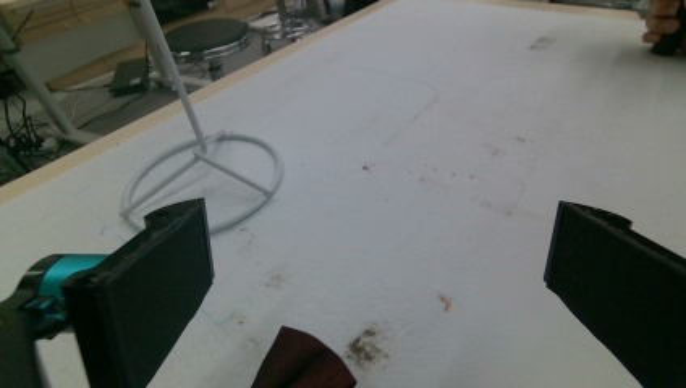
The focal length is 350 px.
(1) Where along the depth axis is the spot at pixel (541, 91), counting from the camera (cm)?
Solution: 38.3 centimeters
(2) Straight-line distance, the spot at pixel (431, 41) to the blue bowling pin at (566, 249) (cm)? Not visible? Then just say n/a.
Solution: n/a
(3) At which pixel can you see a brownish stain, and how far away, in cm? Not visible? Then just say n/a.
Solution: (368, 345), 19.4 centimeters
